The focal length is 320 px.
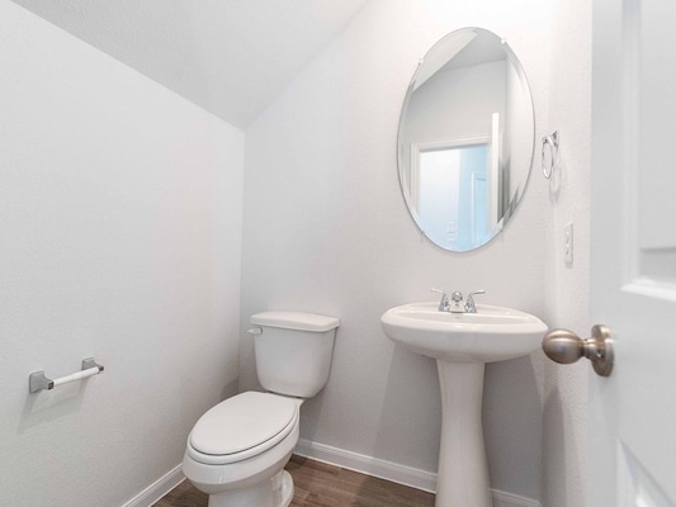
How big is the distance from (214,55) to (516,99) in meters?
1.32

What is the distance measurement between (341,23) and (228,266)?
4.57 feet

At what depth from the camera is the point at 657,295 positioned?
1.07 ft

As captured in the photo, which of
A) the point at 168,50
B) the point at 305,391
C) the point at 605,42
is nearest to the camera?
the point at 605,42

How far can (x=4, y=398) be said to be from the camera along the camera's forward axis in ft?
2.91

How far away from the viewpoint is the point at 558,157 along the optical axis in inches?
44.2

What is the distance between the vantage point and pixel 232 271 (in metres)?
1.79

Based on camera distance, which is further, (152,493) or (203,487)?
(152,493)

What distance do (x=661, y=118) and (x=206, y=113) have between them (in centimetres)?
171

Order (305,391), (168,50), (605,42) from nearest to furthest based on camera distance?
(605,42), (168,50), (305,391)

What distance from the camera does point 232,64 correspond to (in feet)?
4.86

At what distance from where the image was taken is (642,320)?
35cm

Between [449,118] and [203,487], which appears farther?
[449,118]

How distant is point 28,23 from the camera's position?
3.04 feet

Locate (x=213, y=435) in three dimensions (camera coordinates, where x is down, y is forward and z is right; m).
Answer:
(0.62, 1.06, -0.42)

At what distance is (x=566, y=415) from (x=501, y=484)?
56cm

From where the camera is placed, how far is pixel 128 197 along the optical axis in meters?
1.23

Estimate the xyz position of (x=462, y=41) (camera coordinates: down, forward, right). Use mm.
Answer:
(-939, 1417, 546)

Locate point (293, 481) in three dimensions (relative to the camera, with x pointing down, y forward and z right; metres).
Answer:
(1.05, 1.45, -0.21)

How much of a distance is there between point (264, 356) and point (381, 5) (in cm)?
180

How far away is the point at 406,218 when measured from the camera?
4.91ft

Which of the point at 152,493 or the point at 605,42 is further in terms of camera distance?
the point at 152,493

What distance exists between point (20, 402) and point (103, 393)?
0.80ft
